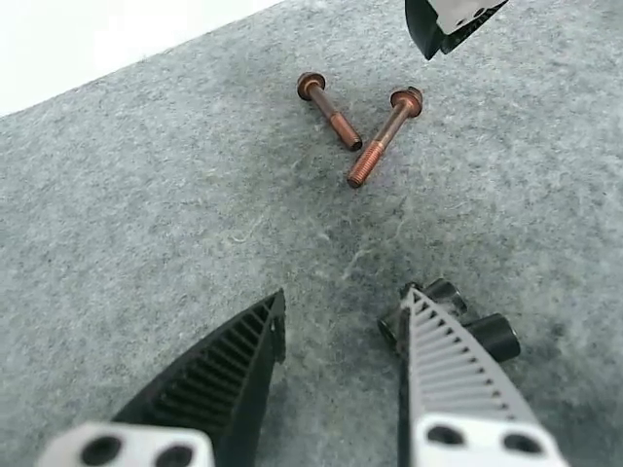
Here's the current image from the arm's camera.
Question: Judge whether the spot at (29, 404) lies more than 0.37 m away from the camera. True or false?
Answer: False.

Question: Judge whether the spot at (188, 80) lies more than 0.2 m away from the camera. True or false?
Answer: True.

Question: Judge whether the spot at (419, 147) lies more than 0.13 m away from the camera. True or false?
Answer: True.

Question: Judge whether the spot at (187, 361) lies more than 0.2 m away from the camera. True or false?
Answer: False.

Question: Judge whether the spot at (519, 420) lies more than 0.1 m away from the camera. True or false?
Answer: False.

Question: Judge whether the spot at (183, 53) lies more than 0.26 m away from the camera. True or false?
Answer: True.

